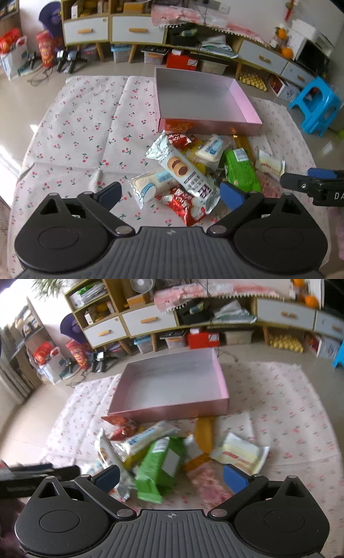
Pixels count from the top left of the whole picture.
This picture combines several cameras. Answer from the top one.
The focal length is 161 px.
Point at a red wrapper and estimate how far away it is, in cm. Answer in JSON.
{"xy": [187, 207], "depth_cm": 22.3}
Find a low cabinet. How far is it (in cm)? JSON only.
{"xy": [137, 32], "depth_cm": 84.7}
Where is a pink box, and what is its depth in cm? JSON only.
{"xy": [215, 126], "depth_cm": 32.5}
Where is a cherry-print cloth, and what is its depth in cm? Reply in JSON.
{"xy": [86, 133], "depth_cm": 29.6}
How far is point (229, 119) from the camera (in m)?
0.387
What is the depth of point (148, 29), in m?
0.834
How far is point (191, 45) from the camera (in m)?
0.935
